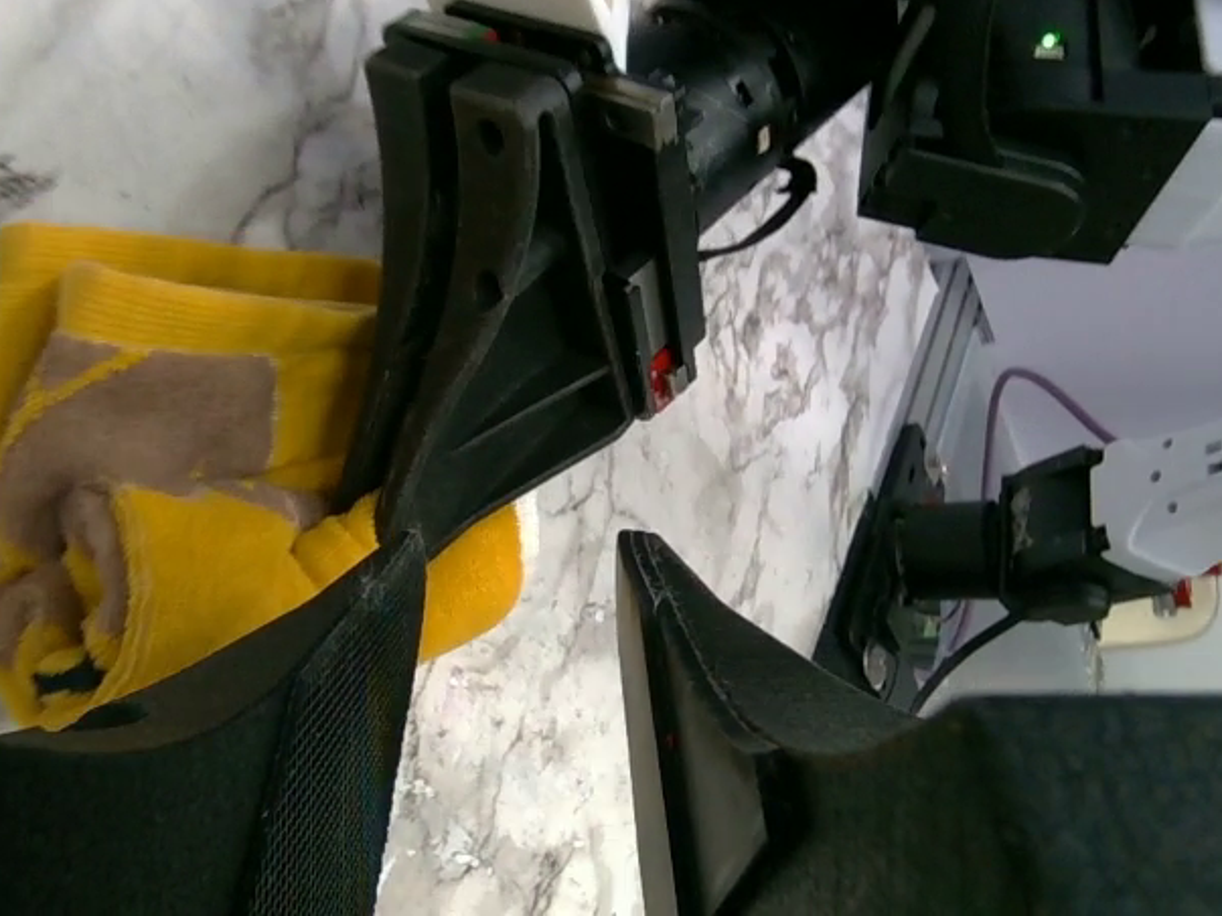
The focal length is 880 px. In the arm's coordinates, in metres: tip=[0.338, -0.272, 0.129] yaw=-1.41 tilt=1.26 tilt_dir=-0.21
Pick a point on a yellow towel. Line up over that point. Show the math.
Yellow towel: at (175, 353)
Where the gripper would land: (276, 572)
Offset right in the picture ≈ -0.025 m
Offset up in the picture ≈ 0.047 m
Picture right, in the arm's axes = (cos(yaw), sin(yaw)) = (cos(-1.41), sin(-1.41)) = (0.160, -0.987)
Picture up, in the arm's axes = (-sin(yaw), cos(yaw)) = (0.987, 0.160)
Move = offset right * picture right + offset up * picture up = -0.025 * (0.160, -0.987) + 0.047 * (0.987, 0.160) = (0.042, 0.032) m
New position = tip + move = (0.338, -0.272) + (0.042, 0.032) = (0.380, -0.240) m
Length of the move = sqrt(0.042^2 + 0.032^2) = 0.053 m
Lined up to begin with (within 0.02 m)? 0.053 >= 0.02, so no
